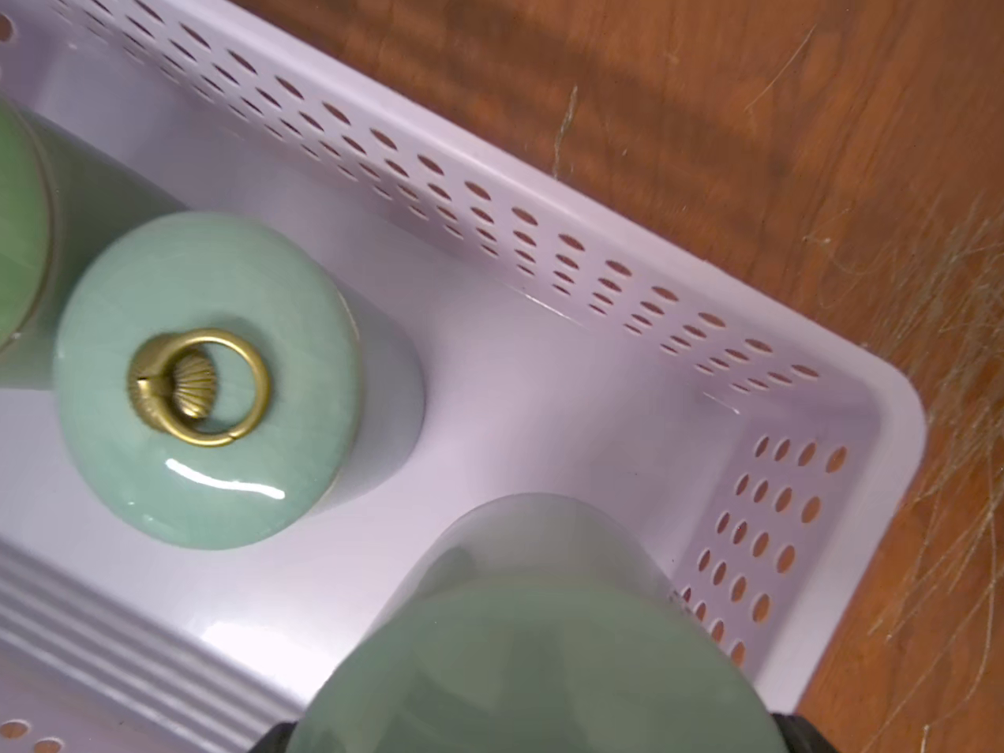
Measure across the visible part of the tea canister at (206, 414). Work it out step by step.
Real span ≈ 7.7 cm
Edge pixels: (124, 519), (322, 269)
Span in the image = √((322 - 124)² + (519 - 269)²) = 319 px
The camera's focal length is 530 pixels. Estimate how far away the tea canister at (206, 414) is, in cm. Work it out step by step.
Depth = focal length × real span / span in the image = 530 × 7.7 / 319 = 12.8 cm
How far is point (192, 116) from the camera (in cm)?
21.0
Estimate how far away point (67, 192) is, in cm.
14.2
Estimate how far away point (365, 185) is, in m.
0.19
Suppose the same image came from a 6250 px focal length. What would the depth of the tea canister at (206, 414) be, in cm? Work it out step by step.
Depth = focal length × real span / span in the image = 6250 × 7.7 / 319 = 150.9 cm
